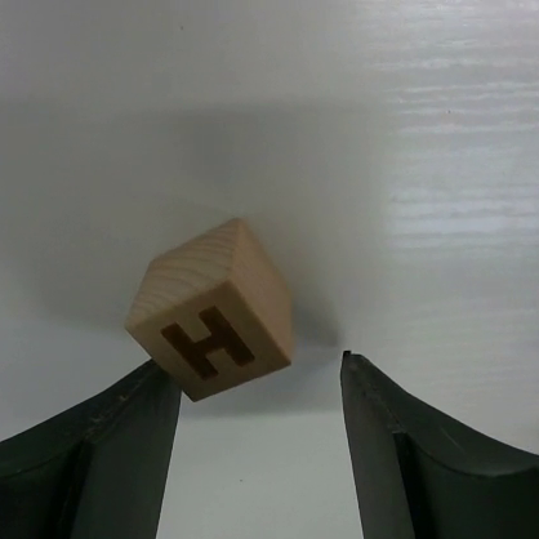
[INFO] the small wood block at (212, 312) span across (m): 0.042
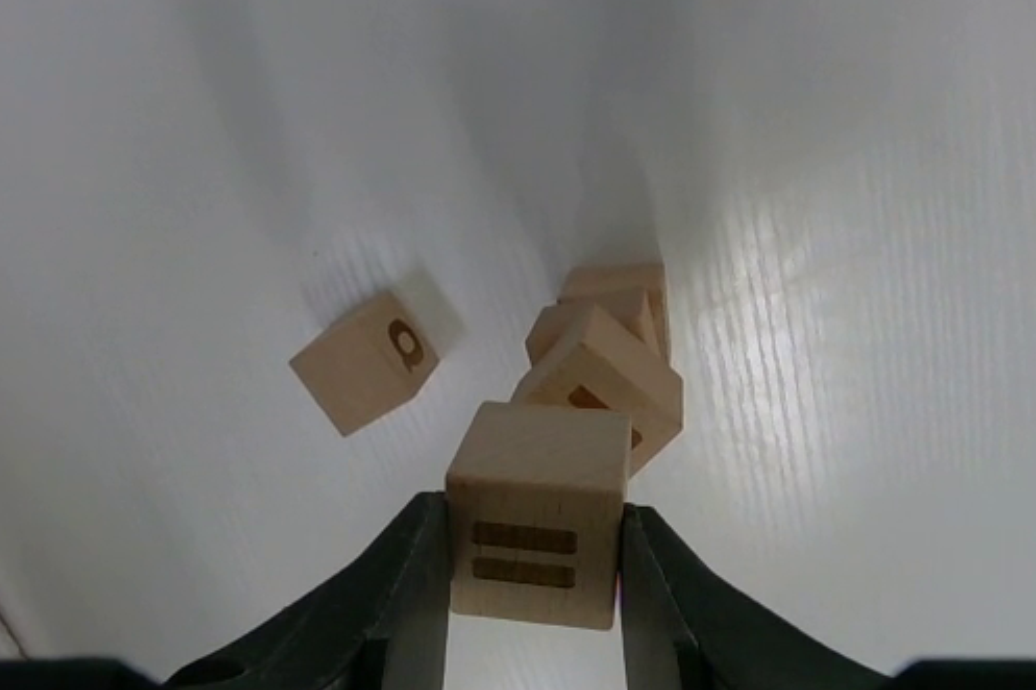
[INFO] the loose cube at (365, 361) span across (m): 0.040
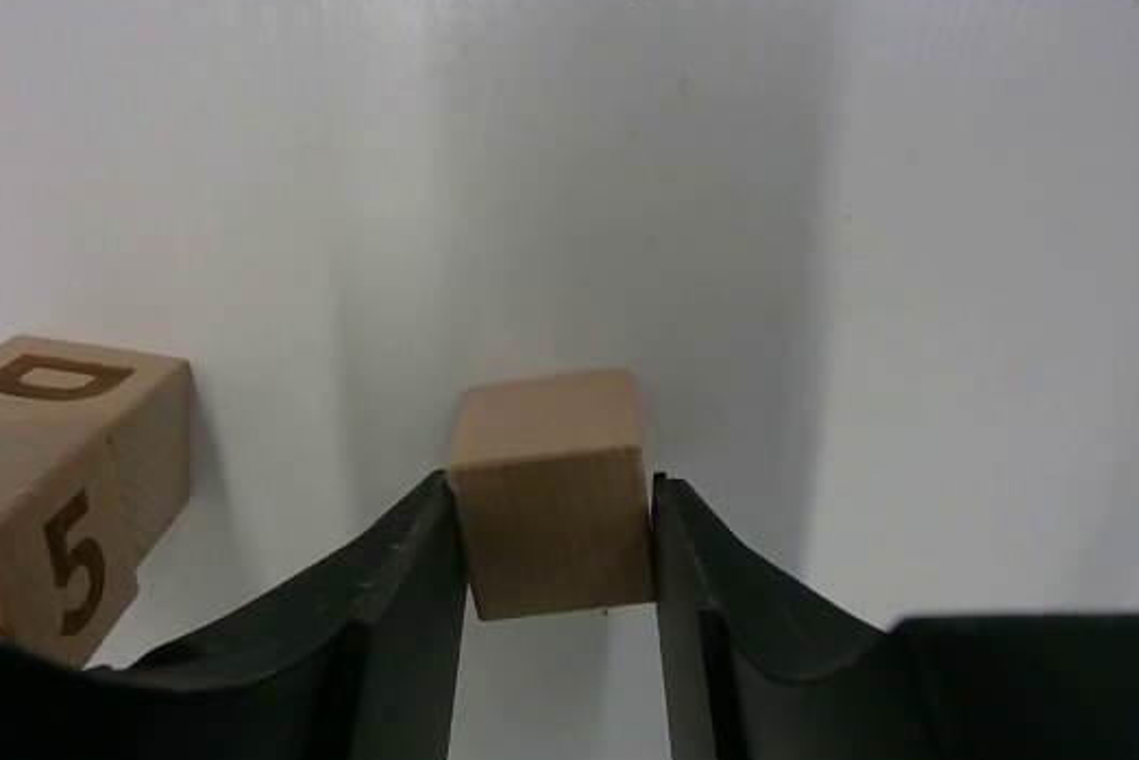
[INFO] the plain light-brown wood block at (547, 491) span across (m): 0.029
